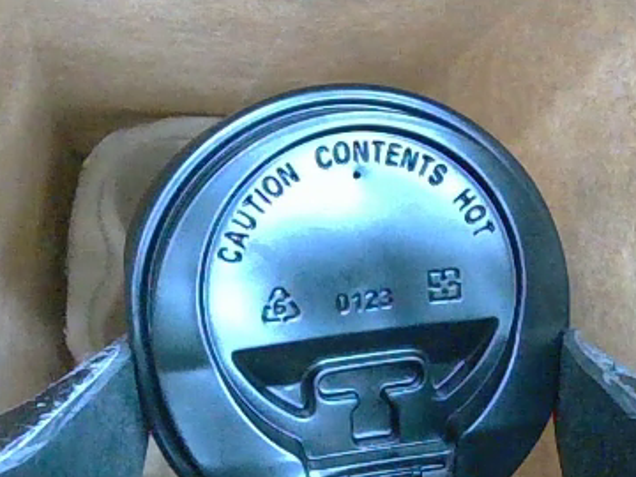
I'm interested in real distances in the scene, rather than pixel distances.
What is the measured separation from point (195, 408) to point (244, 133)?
0.041 meters

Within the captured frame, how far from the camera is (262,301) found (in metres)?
0.115

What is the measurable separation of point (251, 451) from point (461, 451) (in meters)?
0.032

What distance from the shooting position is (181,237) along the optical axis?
113 millimetres

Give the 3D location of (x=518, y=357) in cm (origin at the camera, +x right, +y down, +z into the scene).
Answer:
(3.2, 1.9, 11.8)

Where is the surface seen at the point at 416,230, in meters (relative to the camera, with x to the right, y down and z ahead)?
(0.015, -0.001, 0.117)

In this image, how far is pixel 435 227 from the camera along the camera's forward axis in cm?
11.7

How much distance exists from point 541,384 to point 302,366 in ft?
0.119

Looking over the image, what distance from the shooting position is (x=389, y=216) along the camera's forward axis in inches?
4.60

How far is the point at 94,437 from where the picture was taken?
0.097 meters

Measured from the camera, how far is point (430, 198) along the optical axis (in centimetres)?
11.8

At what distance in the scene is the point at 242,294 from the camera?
115 millimetres

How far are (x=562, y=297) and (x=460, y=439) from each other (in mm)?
28

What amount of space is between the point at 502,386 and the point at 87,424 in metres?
0.061

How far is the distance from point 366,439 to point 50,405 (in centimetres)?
4.6

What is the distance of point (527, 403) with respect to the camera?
0.112m

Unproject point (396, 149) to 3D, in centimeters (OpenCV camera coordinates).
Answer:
(1.2, -1.4, 11.7)

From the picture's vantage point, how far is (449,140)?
118 mm
